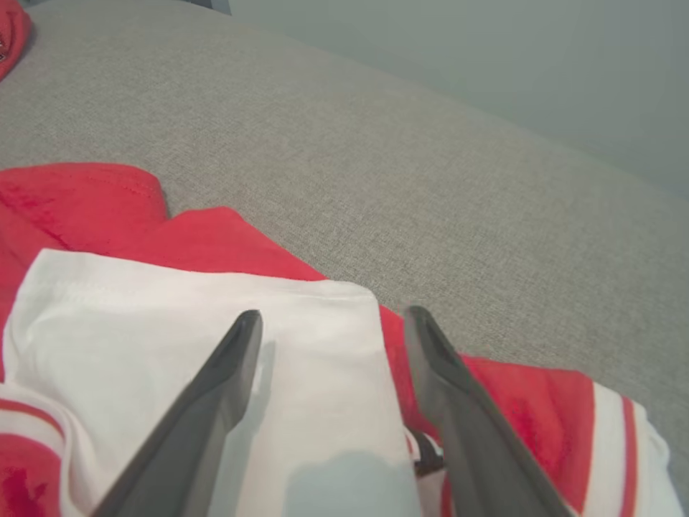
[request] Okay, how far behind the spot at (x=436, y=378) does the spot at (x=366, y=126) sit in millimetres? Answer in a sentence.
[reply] The difference in camera distance, the spot at (x=366, y=126) minus the spot at (x=436, y=378), is 152 mm.
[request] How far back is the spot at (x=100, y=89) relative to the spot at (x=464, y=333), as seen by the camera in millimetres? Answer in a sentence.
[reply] Compared with the spot at (x=464, y=333), the spot at (x=100, y=89) is farther from the lens by 85 mm.
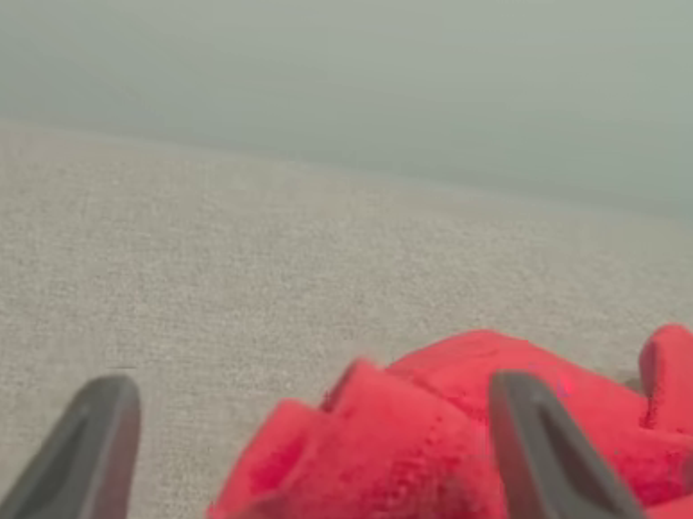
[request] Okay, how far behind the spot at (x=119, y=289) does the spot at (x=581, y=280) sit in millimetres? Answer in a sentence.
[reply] The difference in camera distance, the spot at (x=581, y=280) minus the spot at (x=119, y=289), is 85 mm.
